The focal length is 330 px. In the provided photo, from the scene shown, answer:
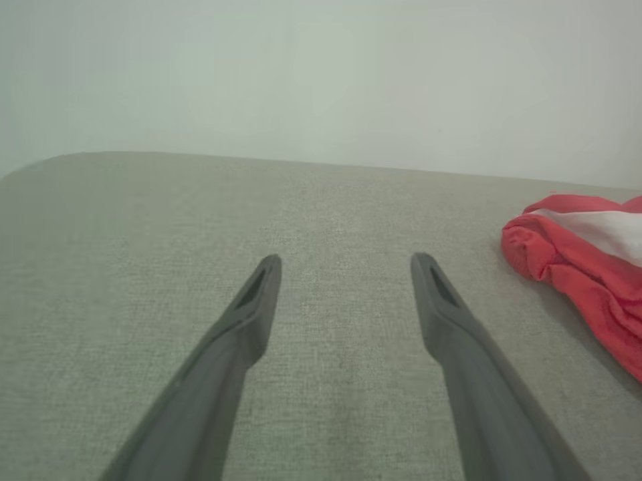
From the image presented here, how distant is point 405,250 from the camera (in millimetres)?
259

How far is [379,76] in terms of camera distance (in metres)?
0.526

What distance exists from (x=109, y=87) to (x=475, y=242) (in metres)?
0.585

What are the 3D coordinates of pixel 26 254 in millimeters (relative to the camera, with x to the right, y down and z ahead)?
(-215, 10, 241)

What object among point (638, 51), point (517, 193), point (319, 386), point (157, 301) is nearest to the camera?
point (319, 386)

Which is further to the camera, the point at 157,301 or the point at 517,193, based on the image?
the point at 517,193

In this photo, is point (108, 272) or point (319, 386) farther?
point (108, 272)

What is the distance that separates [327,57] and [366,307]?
44.8 cm

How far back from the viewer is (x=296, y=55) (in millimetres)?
509

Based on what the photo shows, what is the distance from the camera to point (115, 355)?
0.582 feet

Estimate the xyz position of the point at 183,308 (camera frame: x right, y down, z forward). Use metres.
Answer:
(-0.084, 0.042, 0.202)

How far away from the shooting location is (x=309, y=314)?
0.667 feet

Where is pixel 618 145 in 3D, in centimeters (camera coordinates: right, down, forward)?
(59.1, -19.1, 58.9)

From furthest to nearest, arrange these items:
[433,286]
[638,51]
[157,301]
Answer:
[638,51] → [157,301] → [433,286]

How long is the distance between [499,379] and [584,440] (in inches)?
6.21

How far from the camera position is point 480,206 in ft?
1.102

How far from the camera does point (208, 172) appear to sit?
369mm

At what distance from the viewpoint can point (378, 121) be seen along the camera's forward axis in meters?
0.564

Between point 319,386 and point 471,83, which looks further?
point 471,83

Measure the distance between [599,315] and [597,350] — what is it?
0.084ft

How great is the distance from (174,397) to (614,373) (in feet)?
0.817

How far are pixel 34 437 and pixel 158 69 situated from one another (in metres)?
0.526

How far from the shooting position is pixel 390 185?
0.369 m
